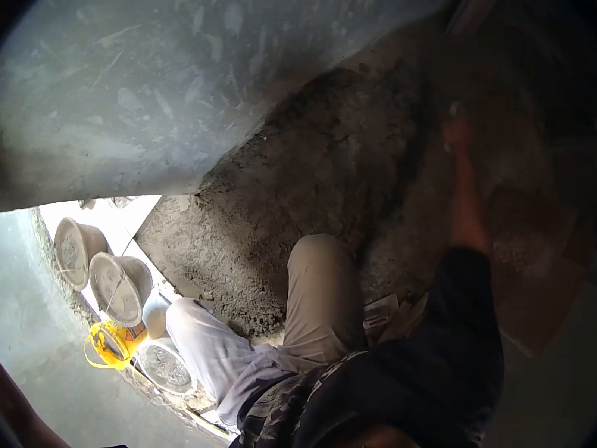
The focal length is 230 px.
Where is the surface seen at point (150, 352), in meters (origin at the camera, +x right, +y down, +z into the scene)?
(-0.538, 0.455, 0.604)

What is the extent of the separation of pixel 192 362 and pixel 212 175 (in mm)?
508

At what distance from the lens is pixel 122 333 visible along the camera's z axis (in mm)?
562

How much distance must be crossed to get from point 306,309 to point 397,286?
0.45 meters

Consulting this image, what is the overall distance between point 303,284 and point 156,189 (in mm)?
356

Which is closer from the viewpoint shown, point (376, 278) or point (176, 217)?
point (176, 217)

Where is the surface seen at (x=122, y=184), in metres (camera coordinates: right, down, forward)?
(-0.281, -0.066, 0.283)

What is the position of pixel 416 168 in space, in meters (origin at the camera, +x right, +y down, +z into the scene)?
(0.382, -0.186, 0.663)

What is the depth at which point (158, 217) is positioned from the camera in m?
0.66

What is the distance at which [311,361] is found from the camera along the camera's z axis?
412 mm

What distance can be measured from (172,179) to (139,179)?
0.388 ft

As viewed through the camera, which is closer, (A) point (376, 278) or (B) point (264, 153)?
(B) point (264, 153)

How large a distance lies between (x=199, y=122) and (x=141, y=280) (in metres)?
0.56

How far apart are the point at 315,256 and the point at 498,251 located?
1.912ft

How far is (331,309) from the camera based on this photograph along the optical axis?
400 millimetres

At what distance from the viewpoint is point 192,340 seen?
471 millimetres

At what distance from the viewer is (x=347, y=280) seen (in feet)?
1.39

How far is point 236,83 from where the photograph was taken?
0.33 metres

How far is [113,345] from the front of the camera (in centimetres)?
60.4

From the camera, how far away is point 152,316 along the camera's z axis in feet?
2.36
